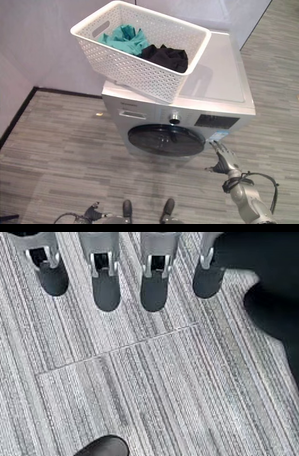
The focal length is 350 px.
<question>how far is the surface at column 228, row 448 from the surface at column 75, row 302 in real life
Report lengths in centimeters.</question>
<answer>Somewhere around 35.0cm.</answer>
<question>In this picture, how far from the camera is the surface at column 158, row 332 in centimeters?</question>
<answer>Depth: 60.6cm.</answer>
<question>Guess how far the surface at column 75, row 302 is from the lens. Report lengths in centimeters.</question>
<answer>Its depth is about 59.2cm.</answer>
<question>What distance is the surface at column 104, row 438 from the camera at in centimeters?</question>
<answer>It's 53.7cm away.</answer>
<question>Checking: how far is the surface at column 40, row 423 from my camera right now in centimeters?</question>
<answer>Its depth is about 54.0cm.</answer>
